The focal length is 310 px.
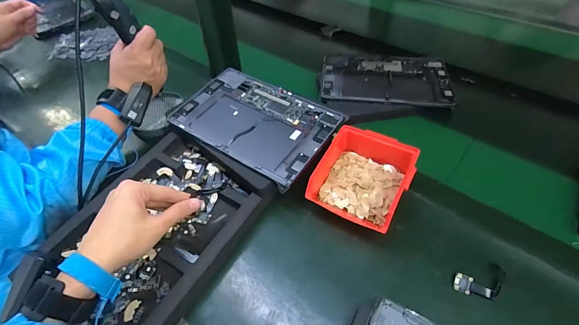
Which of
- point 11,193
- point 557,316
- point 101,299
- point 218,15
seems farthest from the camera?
point 218,15

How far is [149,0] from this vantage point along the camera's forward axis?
2.08m

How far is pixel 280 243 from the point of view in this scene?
0.45 metres

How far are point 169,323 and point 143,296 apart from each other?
5.7cm

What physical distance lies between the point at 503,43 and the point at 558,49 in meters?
0.19

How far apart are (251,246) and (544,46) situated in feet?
4.29

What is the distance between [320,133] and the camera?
0.49 m

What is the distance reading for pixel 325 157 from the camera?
17.94 inches

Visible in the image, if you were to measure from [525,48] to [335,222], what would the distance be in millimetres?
1178

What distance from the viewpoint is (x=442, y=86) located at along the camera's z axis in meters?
0.61

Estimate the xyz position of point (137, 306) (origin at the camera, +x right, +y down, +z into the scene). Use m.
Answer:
(-0.187, 0.178, 0.384)

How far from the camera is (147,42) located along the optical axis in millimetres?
510

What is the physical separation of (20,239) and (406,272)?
1.702 feet

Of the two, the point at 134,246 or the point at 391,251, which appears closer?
the point at 134,246

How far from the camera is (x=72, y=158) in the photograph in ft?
1.48

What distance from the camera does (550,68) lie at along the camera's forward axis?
122.8cm

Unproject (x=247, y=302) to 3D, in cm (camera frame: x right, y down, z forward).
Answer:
(-5.4, 17.8, 39.4)

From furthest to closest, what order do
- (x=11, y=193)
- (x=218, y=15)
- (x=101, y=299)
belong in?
(x=218, y=15), (x=11, y=193), (x=101, y=299)

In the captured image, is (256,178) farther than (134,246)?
Yes

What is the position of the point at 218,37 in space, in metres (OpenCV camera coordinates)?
(-0.130, -0.230, 0.572)

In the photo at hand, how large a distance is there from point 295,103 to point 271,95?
0.05 m

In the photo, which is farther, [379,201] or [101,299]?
[379,201]

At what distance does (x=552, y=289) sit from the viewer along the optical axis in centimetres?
36.6
